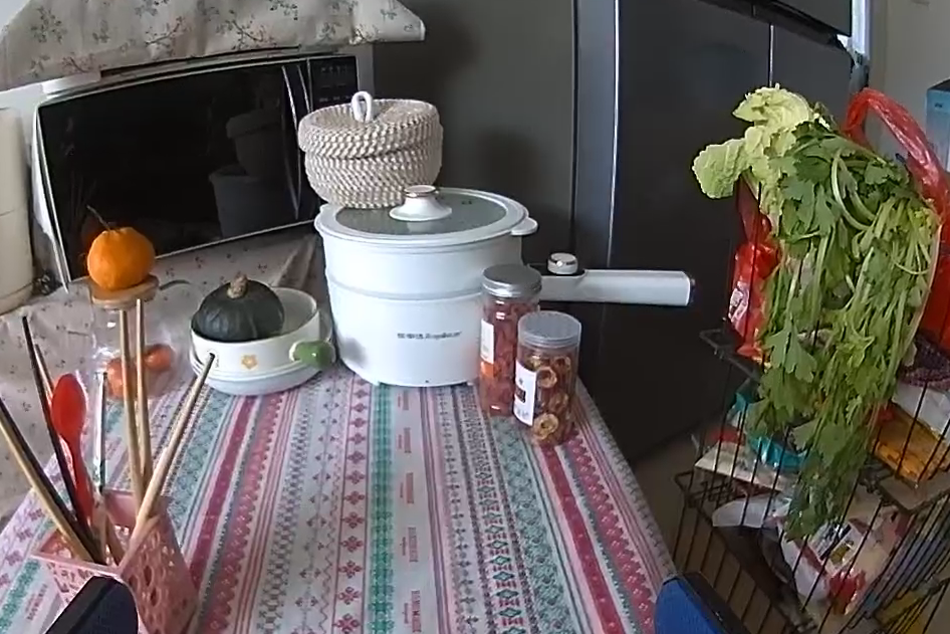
> Which of the two gets the larger horizontal pixel coordinate, the jar at pixel [548, 337] or the white cooker at pixel [404, 269]?
Options: the white cooker | the jar
the jar
> Sweeping your eyes across the image from right to left, which do you reach first, the green squash at pixel [242, 309] or the white cooker at pixel [404, 269]?
Options: the white cooker | the green squash
the white cooker
> With 12 o'clock as straight ahead, which is closer to the direction of the pink holder at pixel [158, 577] for a viewer at the camera looking where it looks: 3 o'clock or 9 o'clock?
Options: 3 o'clock | 9 o'clock
9 o'clock
